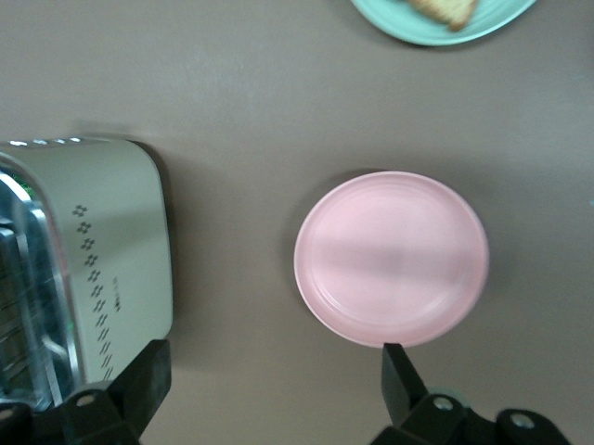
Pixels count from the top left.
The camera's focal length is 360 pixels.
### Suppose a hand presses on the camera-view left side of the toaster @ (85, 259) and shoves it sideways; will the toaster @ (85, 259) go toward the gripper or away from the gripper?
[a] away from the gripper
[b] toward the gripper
[b]

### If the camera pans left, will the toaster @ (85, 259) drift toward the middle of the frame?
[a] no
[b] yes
[b]

